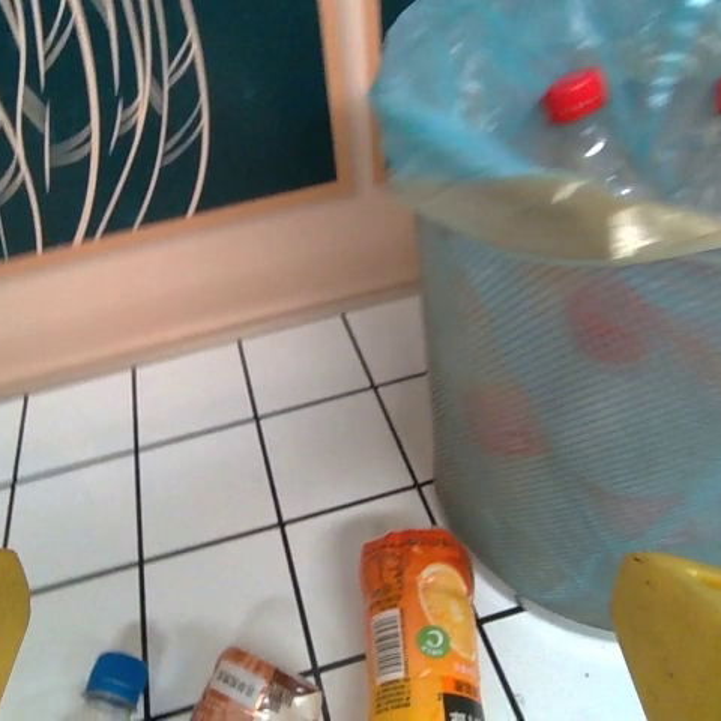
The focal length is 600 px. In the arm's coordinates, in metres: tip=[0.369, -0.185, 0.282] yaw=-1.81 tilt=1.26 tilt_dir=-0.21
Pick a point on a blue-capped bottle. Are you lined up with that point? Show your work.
Blue-capped bottle: at (110, 679)
Where the gripper would land if lowered straight down: below the image
Gap right in the image ≈ -0.133 m
Gap up in the image ≈ 0.066 m
Image right, in the arm's axes = (cos(yaw), sin(yaw)) = (cos(-1.81), sin(-1.81)) = (-0.237, -0.972)
Image up, in the arm's axes = (-sin(yaw), cos(yaw)) = (0.972, -0.237)
Move = gap right × image right + gap up × image up = -0.133 × (-0.237, -0.972) + 0.066 × (0.972, -0.237) = (0.096, 0.114) m
Target = tip + move = (0.369, -0.185) + (0.096, 0.114) = (0.465, -0.071) m
Length of the move = √(0.096² + 0.114²) = 0.149 m
Lined up (within 0.02 m)? 0.149 ≥ 0.02, so no
